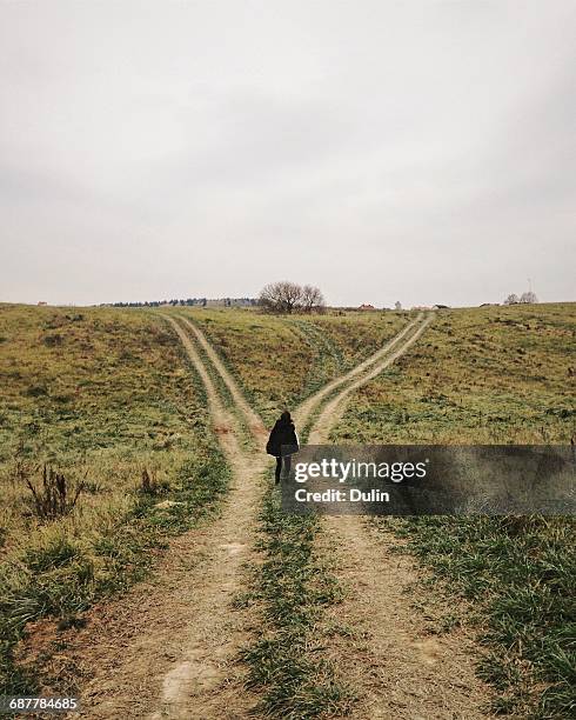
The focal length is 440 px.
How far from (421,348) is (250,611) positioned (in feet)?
132

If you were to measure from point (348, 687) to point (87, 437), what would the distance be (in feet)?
58.6

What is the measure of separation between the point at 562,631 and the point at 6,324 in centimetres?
5085

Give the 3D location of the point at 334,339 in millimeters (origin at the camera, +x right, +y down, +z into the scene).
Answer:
(4856, -2152, 46469)

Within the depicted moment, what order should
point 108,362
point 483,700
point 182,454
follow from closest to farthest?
1. point 483,700
2. point 182,454
3. point 108,362

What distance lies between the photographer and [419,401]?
2594cm

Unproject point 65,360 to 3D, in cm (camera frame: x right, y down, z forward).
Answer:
(-1691, 4, 3372)

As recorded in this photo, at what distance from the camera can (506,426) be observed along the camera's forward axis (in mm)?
19344

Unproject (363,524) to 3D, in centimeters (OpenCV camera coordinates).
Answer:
(161, 347, 941)

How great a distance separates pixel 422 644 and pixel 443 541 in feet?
8.97

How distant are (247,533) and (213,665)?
396cm

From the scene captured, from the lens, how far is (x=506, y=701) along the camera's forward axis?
4.36 metres

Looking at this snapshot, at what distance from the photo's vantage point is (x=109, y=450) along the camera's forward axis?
1764 centimetres

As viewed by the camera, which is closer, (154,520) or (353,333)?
(154,520)

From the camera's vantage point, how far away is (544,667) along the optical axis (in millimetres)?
4707

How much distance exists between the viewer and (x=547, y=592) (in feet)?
19.4

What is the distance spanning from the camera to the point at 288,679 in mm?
4922

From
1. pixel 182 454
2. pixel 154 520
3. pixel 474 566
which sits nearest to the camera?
pixel 474 566

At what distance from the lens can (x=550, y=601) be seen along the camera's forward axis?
5695mm

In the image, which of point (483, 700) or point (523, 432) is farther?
point (523, 432)

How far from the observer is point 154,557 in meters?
8.19

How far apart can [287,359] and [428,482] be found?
27.1 m

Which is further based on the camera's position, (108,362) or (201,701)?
(108,362)
